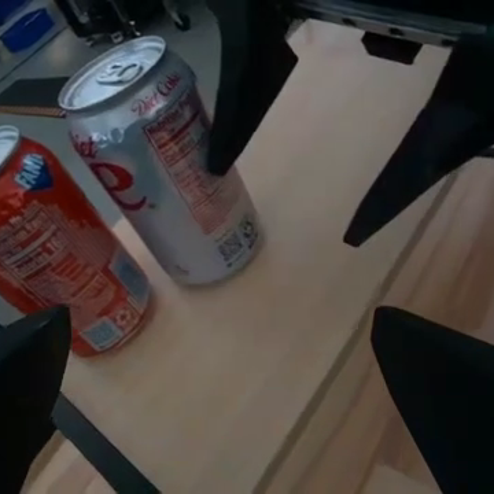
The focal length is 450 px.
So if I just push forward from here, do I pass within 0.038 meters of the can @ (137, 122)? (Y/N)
N.

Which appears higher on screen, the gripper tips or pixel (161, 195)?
Pixel (161, 195).

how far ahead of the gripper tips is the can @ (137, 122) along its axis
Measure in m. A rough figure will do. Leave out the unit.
0.10

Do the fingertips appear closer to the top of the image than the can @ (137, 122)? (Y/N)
N.

